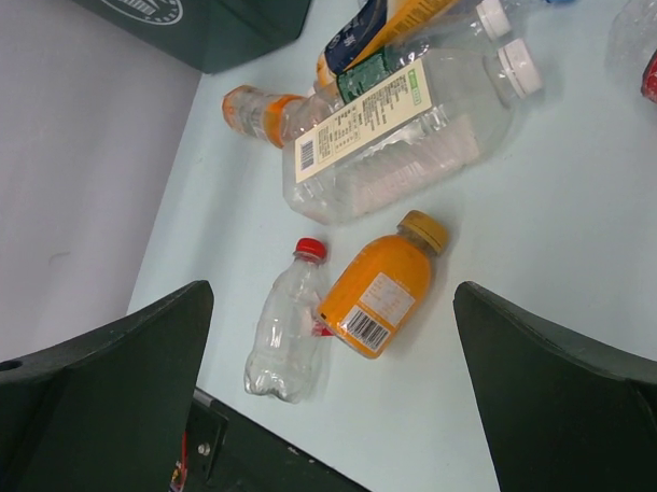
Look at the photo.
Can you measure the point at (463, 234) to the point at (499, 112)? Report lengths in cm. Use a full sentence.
Measured point to point, the point at (463, 234) and the point at (499, 112) are 9.7 cm apart.
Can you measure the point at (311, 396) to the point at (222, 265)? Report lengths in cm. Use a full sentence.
Measured point to point, the point at (311, 396) and the point at (222, 265) are 24.2 cm apart.
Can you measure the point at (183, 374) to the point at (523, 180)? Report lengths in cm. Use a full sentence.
Measured point to point, the point at (183, 374) and the point at (523, 180) are 28.8 cm apart.
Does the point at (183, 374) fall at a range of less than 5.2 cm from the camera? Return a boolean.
false
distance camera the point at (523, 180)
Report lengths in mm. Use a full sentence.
Looking through the camera, the point at (523, 180) is about 320 mm away.
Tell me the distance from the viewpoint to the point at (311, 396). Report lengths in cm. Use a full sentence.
Looking through the camera, the point at (311, 396) is about 40.4 cm away.
